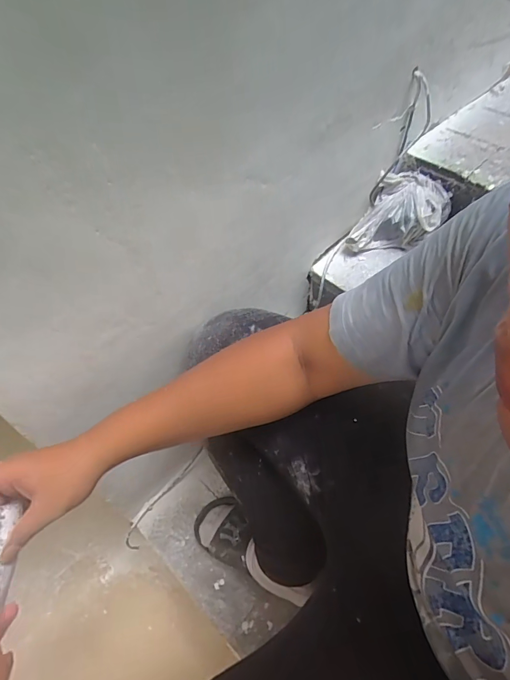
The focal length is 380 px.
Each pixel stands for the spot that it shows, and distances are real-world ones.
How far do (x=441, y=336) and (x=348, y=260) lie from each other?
518 mm

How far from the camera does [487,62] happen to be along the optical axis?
0.862 meters

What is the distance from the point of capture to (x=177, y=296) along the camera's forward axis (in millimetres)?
515

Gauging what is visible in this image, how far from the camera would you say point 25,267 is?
333 millimetres

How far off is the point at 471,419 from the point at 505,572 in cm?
9.6

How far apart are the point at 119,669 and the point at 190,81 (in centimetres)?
104.9

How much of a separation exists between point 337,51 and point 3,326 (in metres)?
0.508

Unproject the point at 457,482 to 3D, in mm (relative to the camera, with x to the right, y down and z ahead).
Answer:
(154, 108, 288)

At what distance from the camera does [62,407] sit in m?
0.465

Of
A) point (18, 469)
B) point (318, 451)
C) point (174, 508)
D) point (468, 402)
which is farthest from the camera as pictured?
point (174, 508)

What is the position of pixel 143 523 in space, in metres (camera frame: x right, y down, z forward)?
(-0.232, 0.381, 0.790)

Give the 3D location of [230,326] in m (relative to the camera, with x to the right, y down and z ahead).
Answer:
(-0.033, -0.018, 0.523)

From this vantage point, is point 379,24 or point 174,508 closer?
point 379,24

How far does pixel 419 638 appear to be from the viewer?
1.082 ft

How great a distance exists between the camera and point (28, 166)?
30.4 cm

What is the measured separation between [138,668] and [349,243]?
98.9cm

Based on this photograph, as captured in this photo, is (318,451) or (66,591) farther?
(66,591)

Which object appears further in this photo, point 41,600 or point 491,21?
point 41,600

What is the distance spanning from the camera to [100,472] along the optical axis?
0.392m

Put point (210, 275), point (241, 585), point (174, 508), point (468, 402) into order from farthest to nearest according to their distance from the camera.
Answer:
1. point (174, 508)
2. point (241, 585)
3. point (210, 275)
4. point (468, 402)

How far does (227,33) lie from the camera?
301 mm

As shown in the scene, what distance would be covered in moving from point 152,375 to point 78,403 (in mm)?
115

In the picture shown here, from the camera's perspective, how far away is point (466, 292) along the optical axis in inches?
10.60
